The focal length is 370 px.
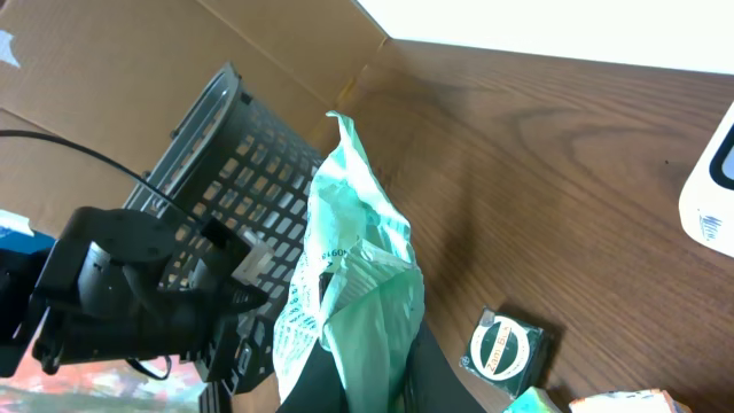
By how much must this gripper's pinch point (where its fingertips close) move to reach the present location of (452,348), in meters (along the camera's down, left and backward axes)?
(0.118, -0.095, -0.301)

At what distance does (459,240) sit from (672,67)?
276 mm

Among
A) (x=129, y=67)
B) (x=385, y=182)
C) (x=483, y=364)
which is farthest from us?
(x=129, y=67)

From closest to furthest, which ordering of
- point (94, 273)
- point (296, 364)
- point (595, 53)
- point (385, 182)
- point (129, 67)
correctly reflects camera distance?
point (296, 364), point (94, 273), point (595, 53), point (385, 182), point (129, 67)

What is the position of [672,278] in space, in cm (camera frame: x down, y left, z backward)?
(5.7, -24.2, -28.9)

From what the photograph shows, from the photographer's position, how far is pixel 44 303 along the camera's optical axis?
25.8 centimetres

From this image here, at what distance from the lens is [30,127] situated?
0.741m

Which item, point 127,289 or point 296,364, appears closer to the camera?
point 296,364

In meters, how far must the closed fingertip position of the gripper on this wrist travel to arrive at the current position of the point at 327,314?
0.028

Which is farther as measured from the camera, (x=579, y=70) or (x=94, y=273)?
(x=579, y=70)

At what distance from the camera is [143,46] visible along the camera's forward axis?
2.470ft

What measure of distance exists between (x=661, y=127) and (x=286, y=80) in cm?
75.1

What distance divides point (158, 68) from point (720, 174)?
89.6cm

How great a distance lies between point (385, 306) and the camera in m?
0.075

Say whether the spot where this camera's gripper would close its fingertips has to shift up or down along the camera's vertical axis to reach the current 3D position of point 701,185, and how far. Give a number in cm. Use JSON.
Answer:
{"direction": "up", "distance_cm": 4.8}

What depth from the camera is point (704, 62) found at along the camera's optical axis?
332mm

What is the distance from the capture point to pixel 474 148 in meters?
0.514

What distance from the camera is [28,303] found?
0.879ft

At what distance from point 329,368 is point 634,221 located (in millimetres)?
360

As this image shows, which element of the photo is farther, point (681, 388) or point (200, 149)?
point (200, 149)

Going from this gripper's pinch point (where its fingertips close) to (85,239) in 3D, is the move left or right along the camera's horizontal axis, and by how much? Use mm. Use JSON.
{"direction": "left", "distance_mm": 191}

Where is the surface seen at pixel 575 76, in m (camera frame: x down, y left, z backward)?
(-0.156, -0.256, -0.447)

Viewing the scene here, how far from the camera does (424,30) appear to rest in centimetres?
72.5

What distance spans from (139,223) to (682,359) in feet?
1.363

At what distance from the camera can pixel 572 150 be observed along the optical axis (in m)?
0.402

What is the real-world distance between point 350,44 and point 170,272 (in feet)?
2.247

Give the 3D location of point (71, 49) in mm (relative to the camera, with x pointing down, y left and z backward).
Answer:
(-300, 566, -714)
